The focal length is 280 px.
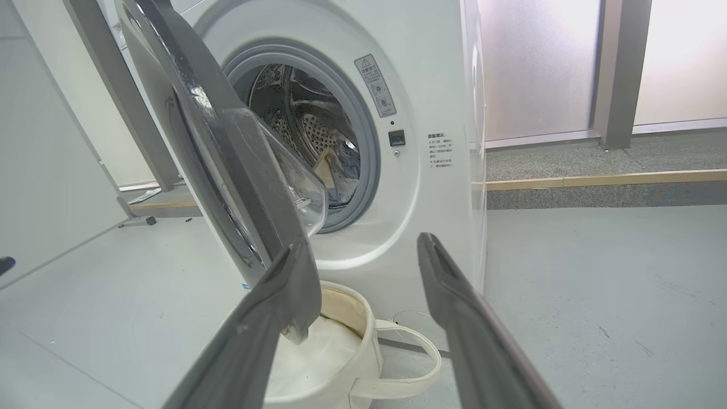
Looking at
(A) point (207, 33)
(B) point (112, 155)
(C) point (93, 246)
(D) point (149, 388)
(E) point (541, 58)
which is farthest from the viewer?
(B) point (112, 155)

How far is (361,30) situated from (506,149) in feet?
3.487

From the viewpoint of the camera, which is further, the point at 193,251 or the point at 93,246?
the point at 93,246

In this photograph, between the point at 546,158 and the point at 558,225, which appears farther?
the point at 546,158

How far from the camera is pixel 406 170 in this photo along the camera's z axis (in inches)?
16.33

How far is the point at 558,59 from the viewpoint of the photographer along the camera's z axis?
1.050 m

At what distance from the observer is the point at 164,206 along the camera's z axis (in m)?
1.891

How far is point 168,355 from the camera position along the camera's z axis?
77.4cm

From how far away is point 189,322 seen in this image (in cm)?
89.1

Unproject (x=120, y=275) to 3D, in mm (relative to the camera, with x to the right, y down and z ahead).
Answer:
(-1162, 347, 1309)

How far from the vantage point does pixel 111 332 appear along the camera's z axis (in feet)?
3.069

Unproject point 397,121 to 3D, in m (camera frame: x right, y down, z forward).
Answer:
(0.051, -0.113, 0.385)

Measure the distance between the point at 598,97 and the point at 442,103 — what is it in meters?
1.123

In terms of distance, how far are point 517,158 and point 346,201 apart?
2.884 ft

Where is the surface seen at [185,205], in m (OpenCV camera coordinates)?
(-1.147, 0.009, 1.804)

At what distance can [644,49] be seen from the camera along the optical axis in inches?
34.32

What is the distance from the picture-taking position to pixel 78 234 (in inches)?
67.37

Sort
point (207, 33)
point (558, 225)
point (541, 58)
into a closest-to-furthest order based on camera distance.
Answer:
point (207, 33), point (558, 225), point (541, 58)

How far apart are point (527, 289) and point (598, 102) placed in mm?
870

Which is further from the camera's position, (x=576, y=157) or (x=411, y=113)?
(x=576, y=157)

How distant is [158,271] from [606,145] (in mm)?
1954

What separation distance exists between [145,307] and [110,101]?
1741 mm

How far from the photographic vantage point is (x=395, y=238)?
0.468m
